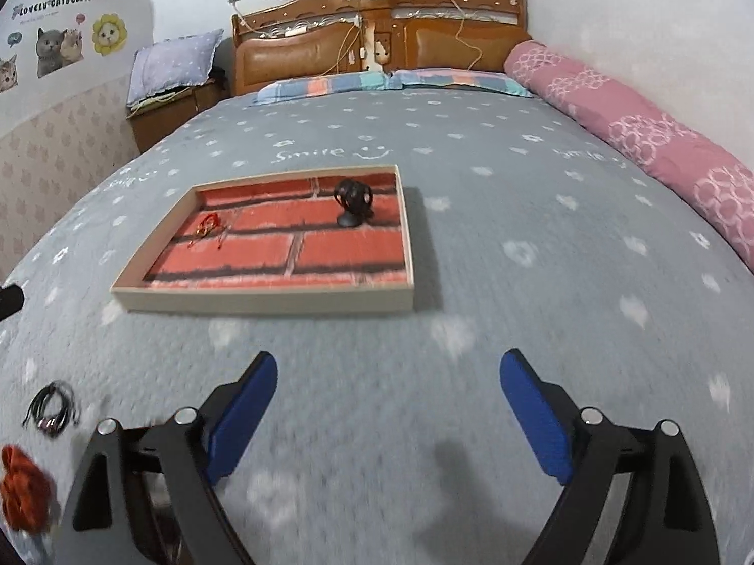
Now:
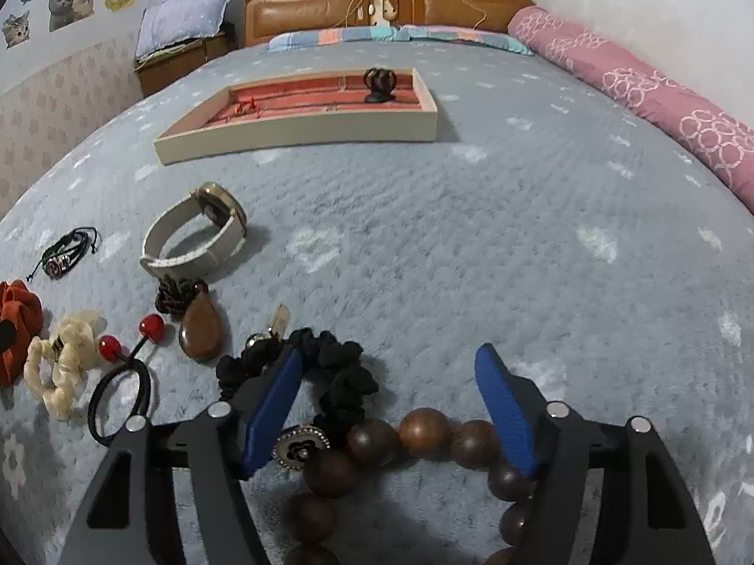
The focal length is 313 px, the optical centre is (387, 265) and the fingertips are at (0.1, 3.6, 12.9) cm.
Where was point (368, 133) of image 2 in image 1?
[332, 306]
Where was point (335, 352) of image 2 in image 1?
out of view
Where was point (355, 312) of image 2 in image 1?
out of view
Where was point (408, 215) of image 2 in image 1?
[368, 461]
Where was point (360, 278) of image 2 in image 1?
[317, 540]
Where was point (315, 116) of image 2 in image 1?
[271, 291]
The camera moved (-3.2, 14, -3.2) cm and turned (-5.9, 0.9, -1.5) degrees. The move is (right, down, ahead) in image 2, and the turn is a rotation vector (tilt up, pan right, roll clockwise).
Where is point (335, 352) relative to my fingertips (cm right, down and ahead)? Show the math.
In image 1: out of view, so can't triangulate
Depth by eye ≈ 12.0 cm
Right of the camera ≈ -2.1 cm
Down from the camera ≈ 3.5 cm
Offset = (right, down, depth) − fingertips = (-2.1, 3.5, 12.0) − (0.1, 3.6, 12.9) = (-2.2, -0.1, -0.9) cm
Is that point where the fingertips would close? maybe
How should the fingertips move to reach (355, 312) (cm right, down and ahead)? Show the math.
In image 1: out of view, so can't triangulate
Depth by eye ≈ 15.5 cm
Right of the camera = (x − centre x) × depth ÷ focal length = (355 − 387) × 15.5 ÷ 313 = -1.6 cm
Down from the camera = (y − centre y) × depth ÷ focal length = (312 − 265) × 15.5 ÷ 313 = 2.3 cm
Offset = (right, down, depth) − fingertips = (-1.6, 2.3, 15.5) − (0.1, 3.6, 12.9) = (-1.7, -1.3, 2.6) cm
Is that point where the fingertips would close? no
